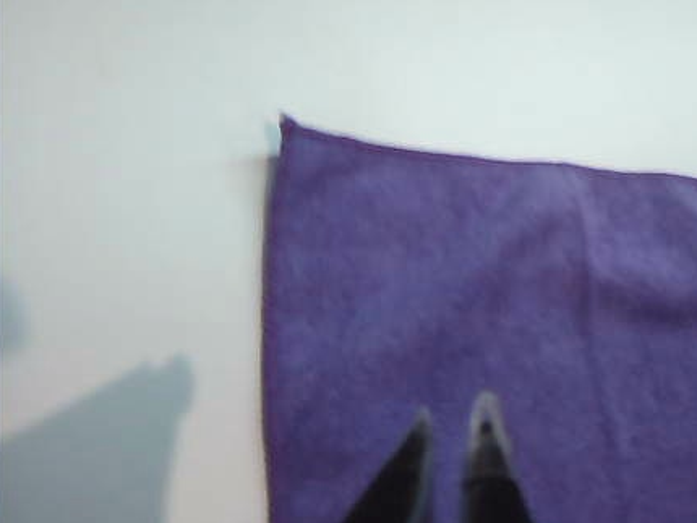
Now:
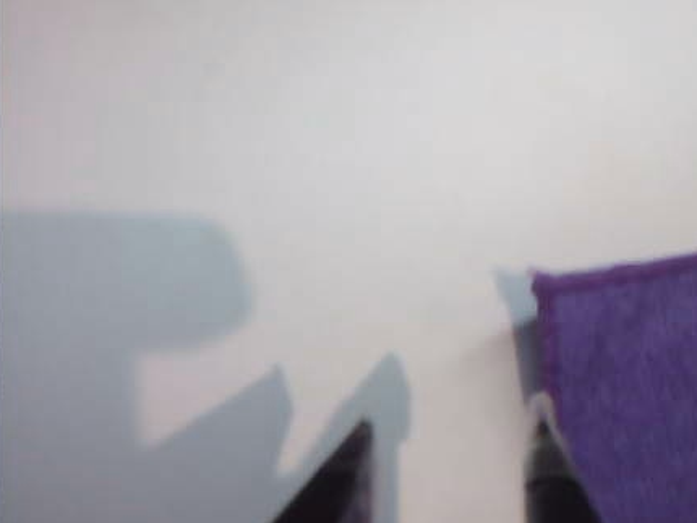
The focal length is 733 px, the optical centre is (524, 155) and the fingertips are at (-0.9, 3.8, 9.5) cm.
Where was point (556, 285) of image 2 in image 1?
[297, 129]
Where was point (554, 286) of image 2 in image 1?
[296, 129]
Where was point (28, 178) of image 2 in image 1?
out of view
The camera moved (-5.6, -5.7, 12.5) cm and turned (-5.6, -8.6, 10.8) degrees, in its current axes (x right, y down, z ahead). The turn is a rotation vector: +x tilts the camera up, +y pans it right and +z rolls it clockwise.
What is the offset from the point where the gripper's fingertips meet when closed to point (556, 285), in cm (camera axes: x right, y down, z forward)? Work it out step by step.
In image 1: (297, 129)
Lens distortion: small
With the camera's turn undone = (297, 129) rotated by (5.6, 8.6, -10.8) degrees = (404, 91)
Shift in y = 91 − 285 = -194 px
Pixels from centre = 91 − 155 = -64 px
Depth = (focal length × move down − pixels from centre × move ahead) ÷ shift = (733 × (-5.7) − (-64) × 12.5) ÷ (-194) = (-4178.1 − (-800)) ÷ (-194) = -3378.1 ÷ (-194) = 17.4 cm
Right of the camera = (x − centre x) × depth ÷ focal length = (556 − 524) × 17.4 ÷ 733 = 0.8 cm
Down from the camera = (y − centre y) × depth ÷ focal length = (285 − 155) × 17.4 ÷ 733 = 3.1 cm
Offset = (right, down, depth) − fingertips = (0.8, 3.1, 17.4) − (-0.9, 3.8, 9.5) = (1.7, -0.7, 7.9) cm
Between the fingers? no
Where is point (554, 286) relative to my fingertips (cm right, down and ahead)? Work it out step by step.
In image 1: (296, 129)
Lens distortion: small
With the camera's turn undone = (296, 129) rotated by (5.6, 8.6, -10.8) degrees = (403, 91)
Shift in y = 91 − 286 = -195 px
Pixels from centre = 91 − 155 = -64 px
Depth = (focal length × move down − pixels from centre × move ahead) ÷ shift = (733 × (-5.7) − (-64) × 12.5) ÷ (-195) = (-4178.1 − (-800)) ÷ (-195) = -3378.1 ÷ (-195) = 17.3 cm
Right of the camera = (x − centre x) × depth ÷ focal length = (554 − 524) × 17.3 ÷ 733 = 0.7 cm
Down from the camera = (y − centre y) × depth ÷ focal length = (286 − 155) × 17.3 ÷ 733 = 3.1 cm
Offset = (right, down, depth) − fingertips = (0.7, 3.1, 17.3) − (-0.9, 3.8, 9.5) = (1.6, -0.7, 7.8) cm
Between the fingers? no
